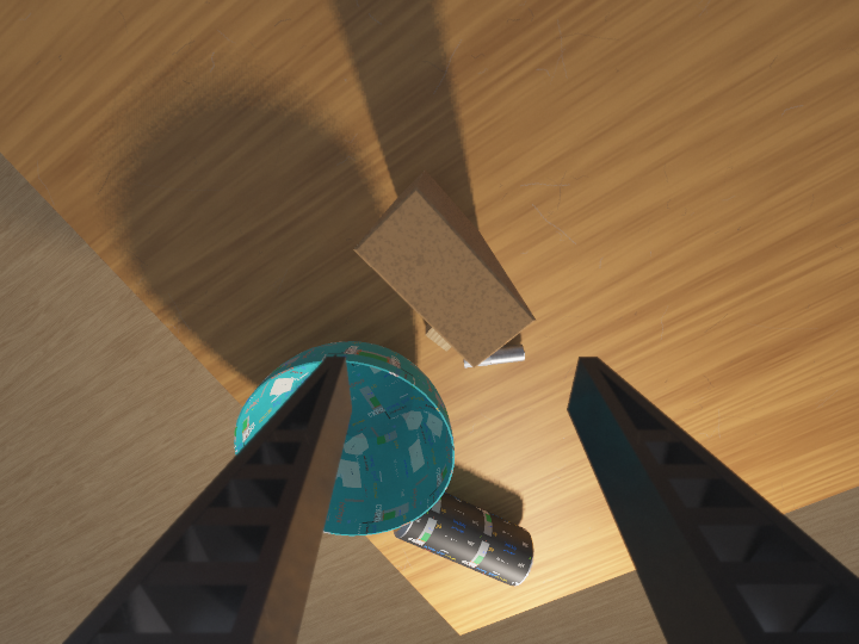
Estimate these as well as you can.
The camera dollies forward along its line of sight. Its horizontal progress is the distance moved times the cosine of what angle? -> 67 degrees
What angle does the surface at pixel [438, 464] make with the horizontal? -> 78 degrees
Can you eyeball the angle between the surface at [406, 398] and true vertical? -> 89 degrees
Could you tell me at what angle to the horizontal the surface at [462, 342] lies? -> 1 degree
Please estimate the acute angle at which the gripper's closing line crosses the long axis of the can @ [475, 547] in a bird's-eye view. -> 31 degrees
